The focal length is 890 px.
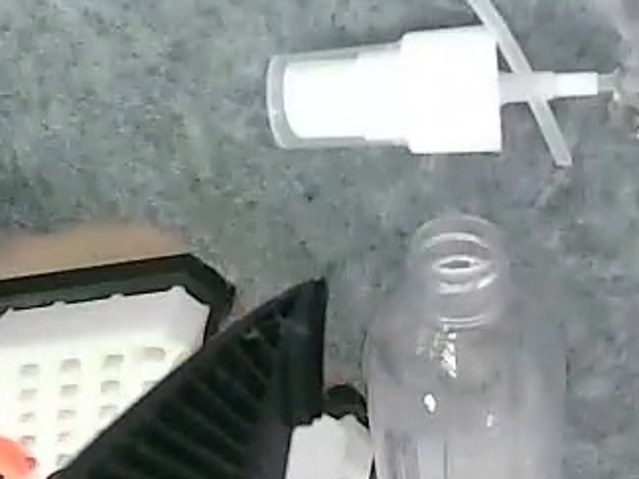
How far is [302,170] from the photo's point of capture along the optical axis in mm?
191

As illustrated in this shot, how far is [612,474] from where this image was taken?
23.2cm

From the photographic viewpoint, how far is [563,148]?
176 mm

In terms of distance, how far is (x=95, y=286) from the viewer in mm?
220

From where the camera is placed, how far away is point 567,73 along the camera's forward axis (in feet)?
0.534

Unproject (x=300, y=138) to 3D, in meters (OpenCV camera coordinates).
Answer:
(-0.004, -0.020, 0.174)

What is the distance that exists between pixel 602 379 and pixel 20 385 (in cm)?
13.9

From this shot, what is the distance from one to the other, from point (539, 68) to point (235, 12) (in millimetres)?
60

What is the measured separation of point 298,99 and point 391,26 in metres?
0.023

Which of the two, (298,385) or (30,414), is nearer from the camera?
(298,385)

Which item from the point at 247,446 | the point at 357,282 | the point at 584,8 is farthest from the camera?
the point at 357,282

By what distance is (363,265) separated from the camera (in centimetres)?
20.4

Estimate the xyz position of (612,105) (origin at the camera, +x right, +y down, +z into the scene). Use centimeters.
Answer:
(5.7, -2.6, 16.8)

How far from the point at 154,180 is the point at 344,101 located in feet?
0.192

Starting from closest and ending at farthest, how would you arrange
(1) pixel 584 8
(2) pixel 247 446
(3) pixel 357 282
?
(2) pixel 247 446
(1) pixel 584 8
(3) pixel 357 282

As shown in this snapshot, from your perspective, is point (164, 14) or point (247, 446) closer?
point (247, 446)

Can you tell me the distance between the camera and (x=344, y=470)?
0.235 m

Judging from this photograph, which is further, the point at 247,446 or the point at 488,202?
the point at 488,202

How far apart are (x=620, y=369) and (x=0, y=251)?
15.0 centimetres

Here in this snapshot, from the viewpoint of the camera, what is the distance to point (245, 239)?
0.677 feet

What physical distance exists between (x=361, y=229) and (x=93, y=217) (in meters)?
0.062

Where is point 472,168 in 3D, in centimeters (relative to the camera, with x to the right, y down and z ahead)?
(3.2, -1.5, 18.3)

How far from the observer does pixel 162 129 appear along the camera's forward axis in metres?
0.192
